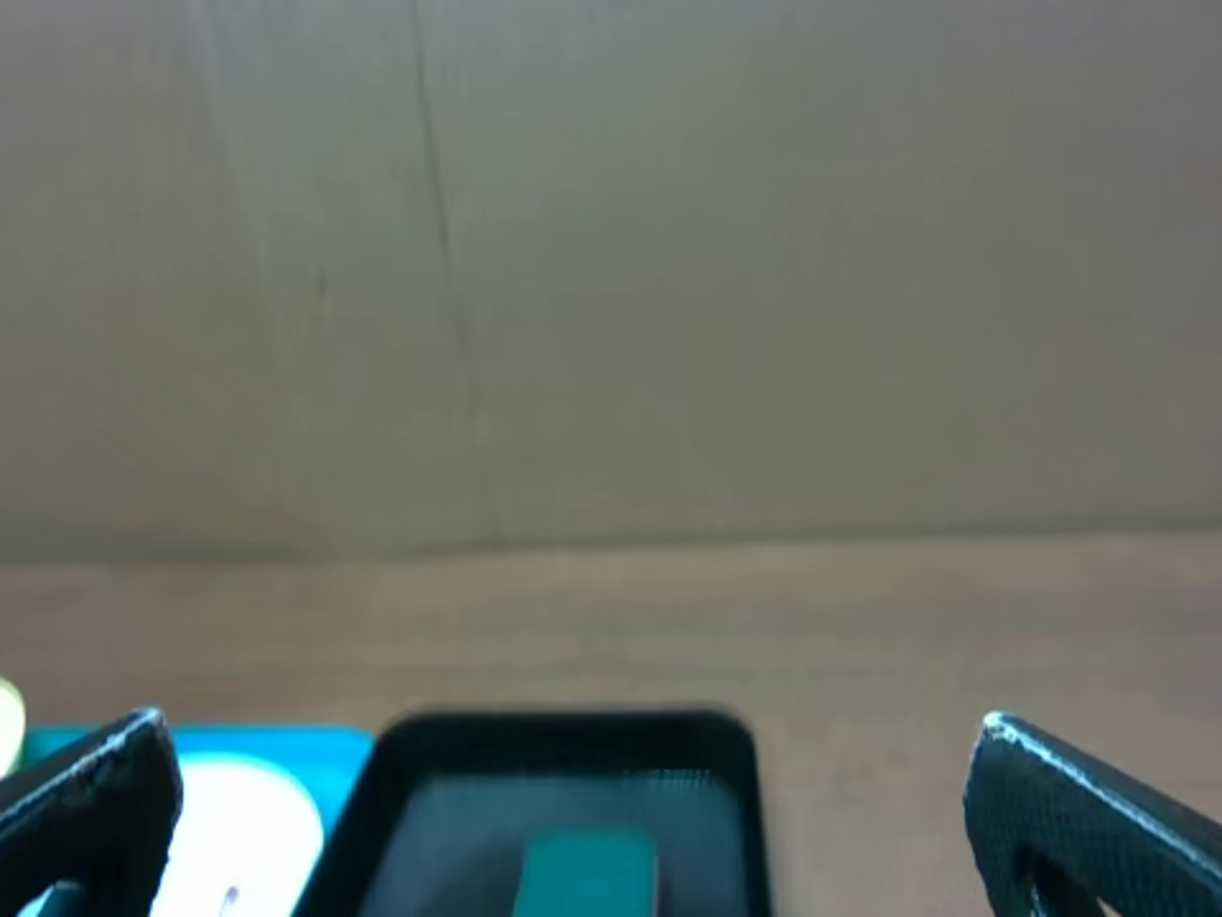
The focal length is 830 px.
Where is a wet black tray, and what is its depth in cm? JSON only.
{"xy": [482, 780], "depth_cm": 43.5}
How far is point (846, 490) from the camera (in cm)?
62.2
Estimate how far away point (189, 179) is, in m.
0.589
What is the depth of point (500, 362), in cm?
61.5
